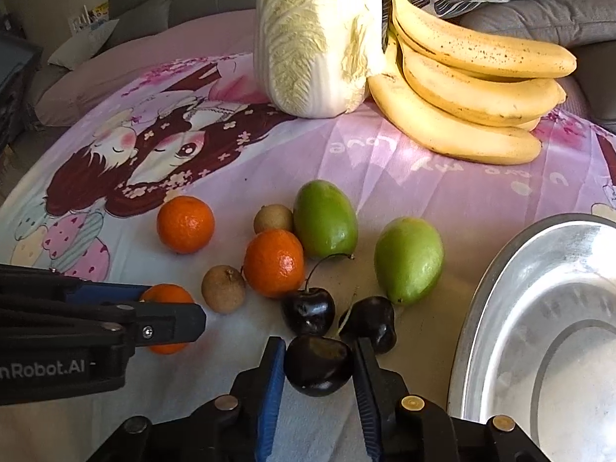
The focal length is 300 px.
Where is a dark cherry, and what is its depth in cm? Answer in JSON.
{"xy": [319, 364], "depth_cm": 11.4}
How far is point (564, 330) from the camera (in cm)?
13.5
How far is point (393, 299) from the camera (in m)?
0.144
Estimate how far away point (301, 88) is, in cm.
22.5
